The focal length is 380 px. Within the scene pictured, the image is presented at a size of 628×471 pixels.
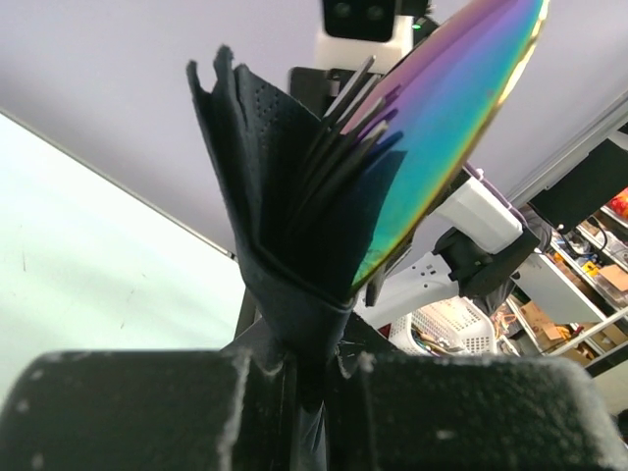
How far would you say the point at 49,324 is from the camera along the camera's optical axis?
450mm

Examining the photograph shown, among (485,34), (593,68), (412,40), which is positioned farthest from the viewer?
(593,68)

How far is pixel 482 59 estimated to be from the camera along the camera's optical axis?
69 millimetres

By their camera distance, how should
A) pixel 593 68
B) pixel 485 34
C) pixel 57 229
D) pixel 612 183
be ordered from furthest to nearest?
pixel 612 183 > pixel 593 68 > pixel 57 229 > pixel 485 34

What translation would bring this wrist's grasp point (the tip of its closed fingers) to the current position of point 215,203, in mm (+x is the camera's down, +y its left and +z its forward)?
(-91, 211, 652)

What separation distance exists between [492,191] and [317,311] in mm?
427

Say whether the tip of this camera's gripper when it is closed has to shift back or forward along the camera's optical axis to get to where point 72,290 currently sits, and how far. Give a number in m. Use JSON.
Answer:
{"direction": "forward", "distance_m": 0.349}

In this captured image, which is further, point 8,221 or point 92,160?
point 92,160

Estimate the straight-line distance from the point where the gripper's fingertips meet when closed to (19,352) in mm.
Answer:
423

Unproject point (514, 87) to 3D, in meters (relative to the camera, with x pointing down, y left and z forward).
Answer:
(-0.280, -0.366, 0.706)

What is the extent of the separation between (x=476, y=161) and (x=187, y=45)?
0.59m

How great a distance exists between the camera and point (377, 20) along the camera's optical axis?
0.707 ft

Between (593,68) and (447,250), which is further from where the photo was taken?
(593,68)

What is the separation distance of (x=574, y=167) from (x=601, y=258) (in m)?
3.78

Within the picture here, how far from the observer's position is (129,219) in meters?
0.67

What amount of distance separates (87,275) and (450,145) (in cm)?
57.8

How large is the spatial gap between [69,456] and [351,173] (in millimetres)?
64

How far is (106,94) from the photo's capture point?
2.239 ft

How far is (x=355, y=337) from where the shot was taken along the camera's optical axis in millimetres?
88

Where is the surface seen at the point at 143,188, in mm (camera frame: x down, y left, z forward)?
(-101, 353, 777)

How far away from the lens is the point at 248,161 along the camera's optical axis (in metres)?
0.08

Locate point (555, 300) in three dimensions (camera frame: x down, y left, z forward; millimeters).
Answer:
(162, -620, 988)

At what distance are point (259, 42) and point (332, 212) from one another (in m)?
0.66

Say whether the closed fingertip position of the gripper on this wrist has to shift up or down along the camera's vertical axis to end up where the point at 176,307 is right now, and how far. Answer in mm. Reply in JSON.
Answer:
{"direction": "down", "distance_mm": 91}

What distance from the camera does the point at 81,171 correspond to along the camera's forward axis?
66.9 centimetres

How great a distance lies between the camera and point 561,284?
0.94 meters
